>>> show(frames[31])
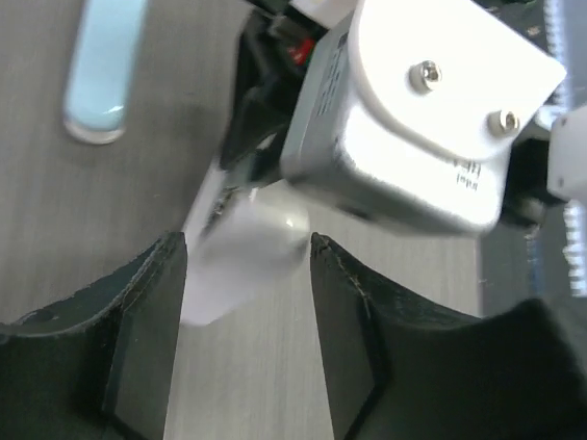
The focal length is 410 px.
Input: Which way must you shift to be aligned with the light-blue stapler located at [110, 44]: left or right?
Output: left
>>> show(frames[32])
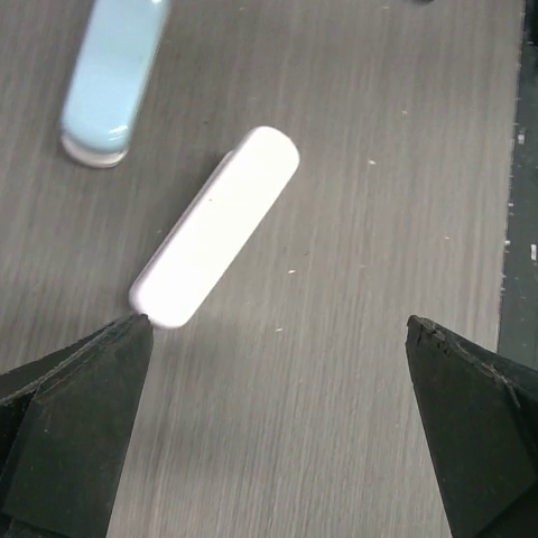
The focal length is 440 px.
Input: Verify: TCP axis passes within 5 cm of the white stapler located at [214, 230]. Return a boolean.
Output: true
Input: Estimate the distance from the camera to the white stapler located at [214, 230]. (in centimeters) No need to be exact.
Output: 19
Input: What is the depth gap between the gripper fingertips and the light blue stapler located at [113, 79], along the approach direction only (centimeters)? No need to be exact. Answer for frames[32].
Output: 10
